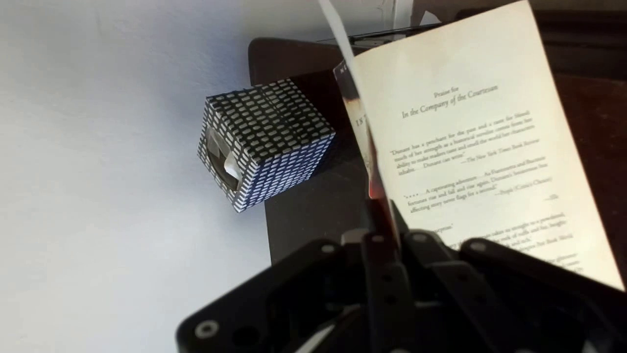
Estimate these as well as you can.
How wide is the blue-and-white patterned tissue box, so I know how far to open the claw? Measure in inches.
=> Probably around 6.8 inches.
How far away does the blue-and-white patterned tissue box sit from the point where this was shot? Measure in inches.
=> About 16.8 inches from the camera.
